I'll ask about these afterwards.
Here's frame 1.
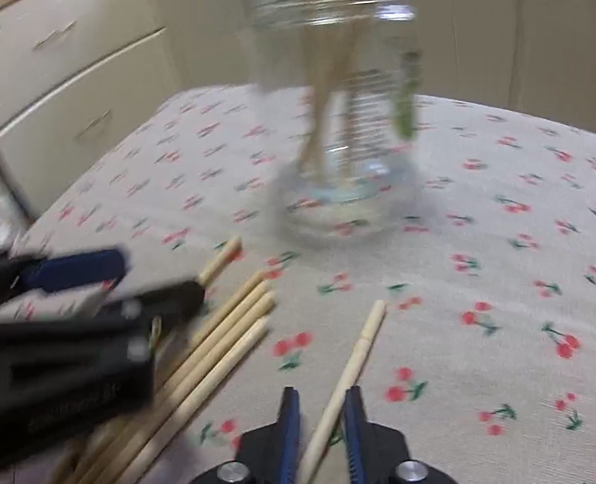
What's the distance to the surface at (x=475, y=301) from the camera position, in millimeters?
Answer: Roughly 144 millimeters
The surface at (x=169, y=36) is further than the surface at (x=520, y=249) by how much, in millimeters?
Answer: Roughly 1029 millimeters
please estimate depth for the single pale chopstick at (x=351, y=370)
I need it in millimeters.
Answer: Roughly 132 millimeters
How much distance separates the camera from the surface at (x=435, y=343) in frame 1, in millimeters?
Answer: Roughly 133 millimeters
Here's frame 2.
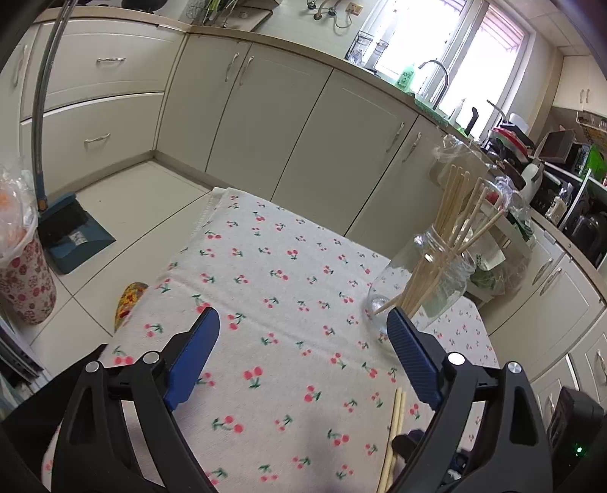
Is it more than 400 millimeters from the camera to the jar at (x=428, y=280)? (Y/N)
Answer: N
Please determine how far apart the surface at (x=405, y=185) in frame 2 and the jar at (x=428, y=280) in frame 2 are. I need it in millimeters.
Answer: Roughly 797 millimeters
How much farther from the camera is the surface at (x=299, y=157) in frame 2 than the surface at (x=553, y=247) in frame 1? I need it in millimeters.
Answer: 769 millimeters
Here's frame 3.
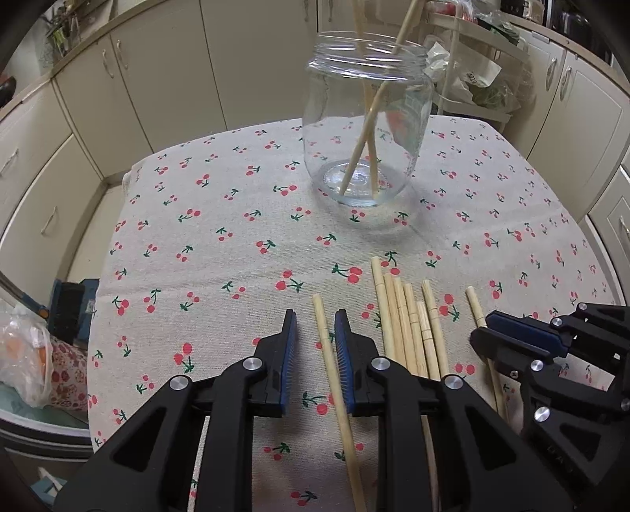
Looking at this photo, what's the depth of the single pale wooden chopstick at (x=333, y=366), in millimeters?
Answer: Roughly 116 millimeters
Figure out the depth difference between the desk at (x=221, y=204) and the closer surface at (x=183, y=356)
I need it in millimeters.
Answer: Roughly 65 millimeters
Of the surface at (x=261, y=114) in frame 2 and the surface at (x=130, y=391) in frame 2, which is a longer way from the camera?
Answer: The surface at (x=261, y=114) in frame 2
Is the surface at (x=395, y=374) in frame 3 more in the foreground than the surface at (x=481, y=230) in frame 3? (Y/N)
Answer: Y
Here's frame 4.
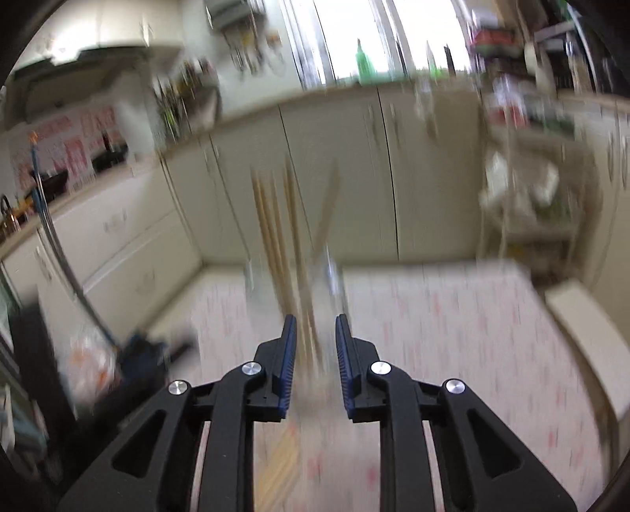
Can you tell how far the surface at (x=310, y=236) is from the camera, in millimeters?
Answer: Roughly 1073 millimeters
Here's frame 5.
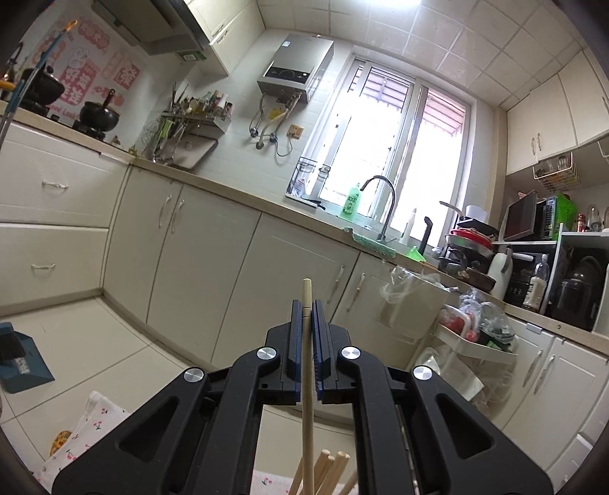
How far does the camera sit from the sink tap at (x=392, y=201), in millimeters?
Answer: Roughly 1186 millimeters
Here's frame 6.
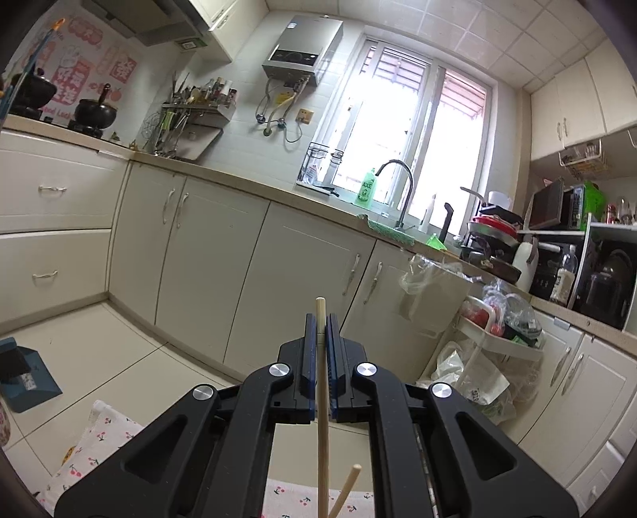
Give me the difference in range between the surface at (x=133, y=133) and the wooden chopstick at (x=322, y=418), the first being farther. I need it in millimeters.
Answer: Roughly 1061 millimeters
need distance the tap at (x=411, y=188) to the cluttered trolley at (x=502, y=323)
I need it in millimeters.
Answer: Roughly 816 millimeters
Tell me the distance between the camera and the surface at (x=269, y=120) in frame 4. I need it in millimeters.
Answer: Roughly 815 millimeters
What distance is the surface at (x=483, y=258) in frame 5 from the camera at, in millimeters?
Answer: Roughly 937 millimeters
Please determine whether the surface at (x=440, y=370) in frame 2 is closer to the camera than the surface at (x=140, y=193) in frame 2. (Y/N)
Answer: Y
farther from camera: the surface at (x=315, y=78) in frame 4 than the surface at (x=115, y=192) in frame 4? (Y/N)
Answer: Y
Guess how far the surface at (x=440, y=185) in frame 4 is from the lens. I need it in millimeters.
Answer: Roughly 761 millimeters
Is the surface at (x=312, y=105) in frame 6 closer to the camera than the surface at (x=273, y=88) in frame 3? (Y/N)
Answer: N
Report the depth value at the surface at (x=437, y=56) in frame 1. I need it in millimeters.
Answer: Roughly 809 millimeters
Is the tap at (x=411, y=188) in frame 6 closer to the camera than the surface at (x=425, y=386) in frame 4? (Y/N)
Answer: N
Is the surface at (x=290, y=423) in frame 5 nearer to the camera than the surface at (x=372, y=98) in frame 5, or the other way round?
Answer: The surface at (x=290, y=423) in frame 5
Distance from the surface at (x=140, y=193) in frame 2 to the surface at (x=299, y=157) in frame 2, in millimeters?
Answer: Roughly 725 millimeters
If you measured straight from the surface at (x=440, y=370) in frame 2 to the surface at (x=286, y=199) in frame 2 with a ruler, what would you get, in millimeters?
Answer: Roughly 1021 millimeters
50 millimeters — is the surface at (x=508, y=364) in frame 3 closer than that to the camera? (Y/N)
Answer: N
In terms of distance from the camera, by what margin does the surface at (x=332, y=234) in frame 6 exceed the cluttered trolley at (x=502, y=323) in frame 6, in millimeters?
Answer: Roughly 241 millimeters
